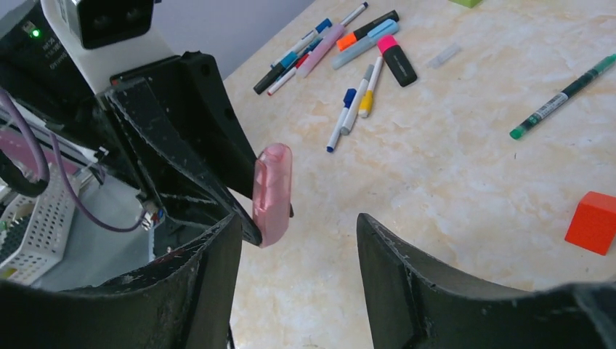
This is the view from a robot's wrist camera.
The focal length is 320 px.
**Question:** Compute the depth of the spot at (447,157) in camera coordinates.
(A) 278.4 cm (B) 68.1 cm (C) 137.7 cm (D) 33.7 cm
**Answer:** (D) 33.7 cm

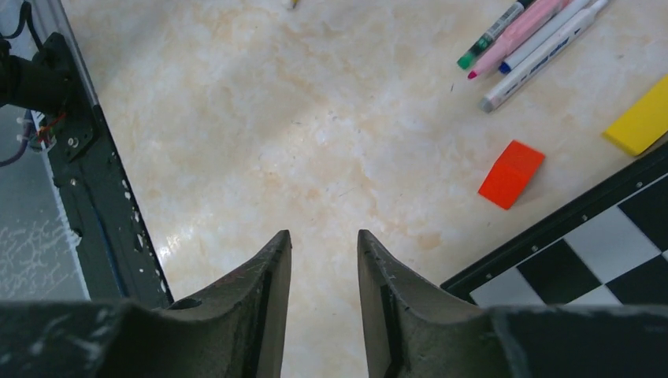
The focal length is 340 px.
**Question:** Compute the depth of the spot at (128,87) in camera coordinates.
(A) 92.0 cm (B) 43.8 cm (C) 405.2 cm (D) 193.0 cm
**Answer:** (B) 43.8 cm

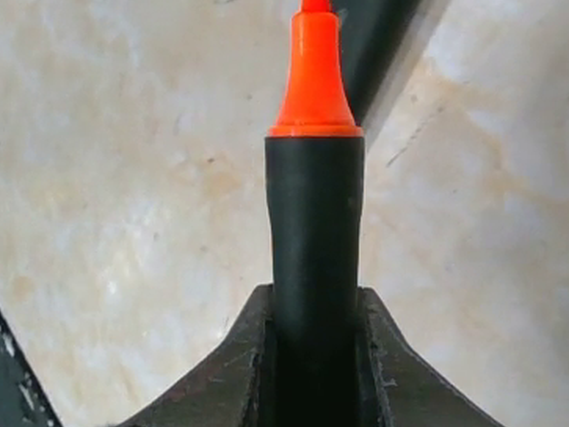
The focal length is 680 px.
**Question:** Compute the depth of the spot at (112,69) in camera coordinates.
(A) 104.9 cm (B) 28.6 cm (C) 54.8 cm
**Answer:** (B) 28.6 cm

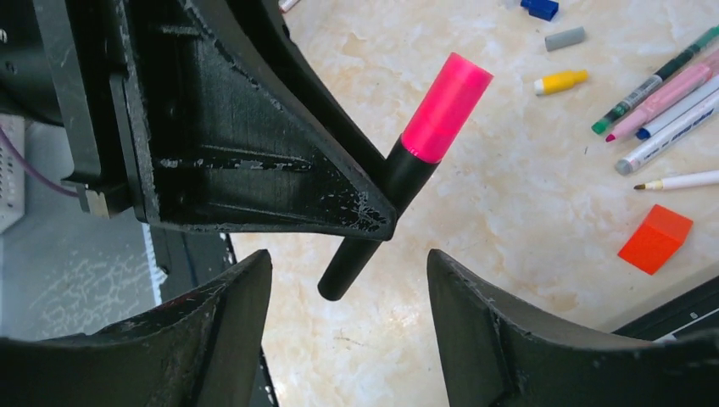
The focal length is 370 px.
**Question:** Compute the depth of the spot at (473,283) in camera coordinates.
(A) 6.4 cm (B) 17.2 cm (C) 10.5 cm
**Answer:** (C) 10.5 cm

